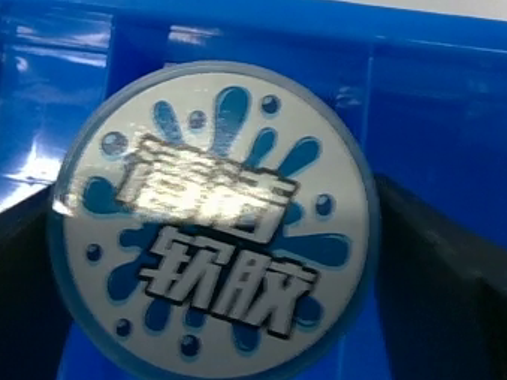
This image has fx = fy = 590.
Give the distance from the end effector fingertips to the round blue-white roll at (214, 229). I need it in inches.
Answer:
1.6
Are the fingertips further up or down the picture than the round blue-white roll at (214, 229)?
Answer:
up
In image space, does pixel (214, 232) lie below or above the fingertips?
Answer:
below
